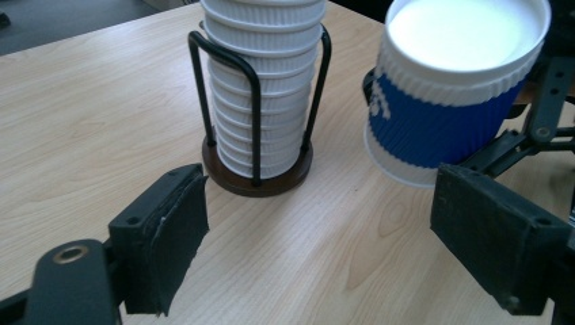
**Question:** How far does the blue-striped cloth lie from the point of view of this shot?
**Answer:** This photo doesn't show any blue-striped cloth.

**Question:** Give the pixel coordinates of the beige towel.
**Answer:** I can't see the beige towel here.

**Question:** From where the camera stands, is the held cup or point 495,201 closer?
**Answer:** Point 495,201

